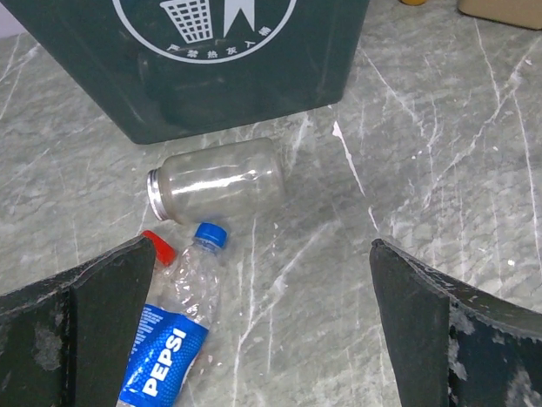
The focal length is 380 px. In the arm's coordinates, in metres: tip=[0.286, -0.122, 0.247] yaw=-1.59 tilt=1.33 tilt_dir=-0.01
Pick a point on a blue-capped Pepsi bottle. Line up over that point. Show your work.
Blue-capped Pepsi bottle: at (178, 313)
Spot straight below the gripper: (278, 323)
Gap right in the image ≈ -0.091 m
Gap up in the image ≈ 0.005 m
Image right, in the arm's axes = (cos(yaw), sin(yaw)) = (cos(-1.59), sin(-1.59)) = (-0.019, -1.000)
Image up, in the arm's axes = (-sin(yaw), cos(yaw)) = (1.000, -0.019)
Move = gap right × image right + gap up × image up = -0.091 × (-0.019, -1.000) + 0.005 × (1.000, -0.019) = (0.007, 0.091) m
Goal = tip + move = (0.286, -0.122) + (0.007, 0.091) = (0.293, -0.031) m
Length of the move = √(0.007² + 0.091²) = 0.091 m
Lined up already (within 0.02 m)? 0.091 ≥ 0.02, so no
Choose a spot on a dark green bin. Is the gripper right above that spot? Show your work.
Dark green bin: at (194, 60)
Spot straight below the gripper: (278, 323)
Gap right in the image ≈ -0.070 m
Gap up in the image ≈ 0.198 m
Image right, in the arm's axes = (cos(yaw), sin(yaw)) = (cos(-1.59), sin(-1.59)) = (-0.019, -1.000)
Image up, in the arm's axes = (-sin(yaw), cos(yaw)) = (1.000, -0.019)
Move = gap right × image right + gap up × image up = -0.070 × (-0.019, -1.000) + 0.198 × (1.000, -0.019) = (0.199, 0.066) m
Goal = tip + move = (0.286, -0.122) + (0.199, 0.066) = (0.485, -0.056) m
Length of the move = √(0.199² + 0.066²) = 0.210 m
Lined up (within 0.02 m)? 0.210 ≥ 0.02, so no
